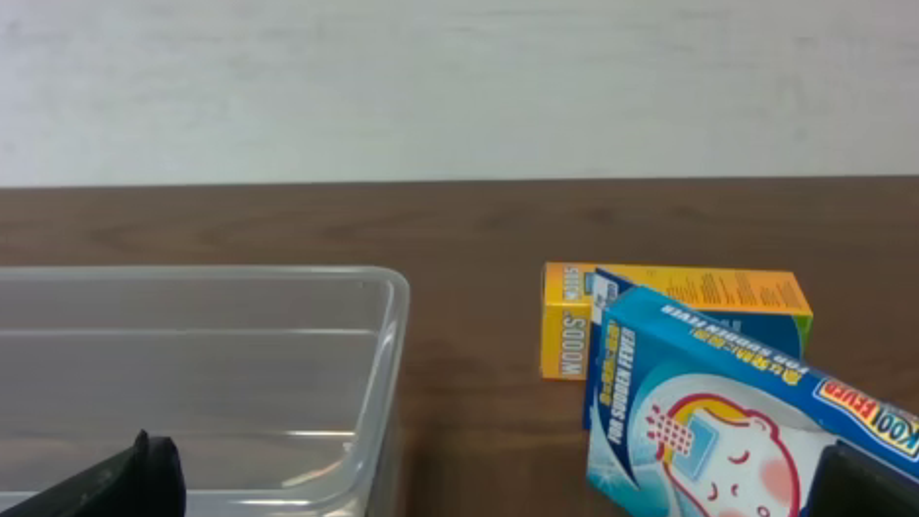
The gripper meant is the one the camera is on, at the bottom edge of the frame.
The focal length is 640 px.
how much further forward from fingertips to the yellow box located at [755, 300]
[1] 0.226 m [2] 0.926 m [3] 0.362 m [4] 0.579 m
1

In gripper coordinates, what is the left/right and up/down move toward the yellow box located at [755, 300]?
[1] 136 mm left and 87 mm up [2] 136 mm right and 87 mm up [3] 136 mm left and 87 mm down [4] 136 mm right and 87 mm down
4

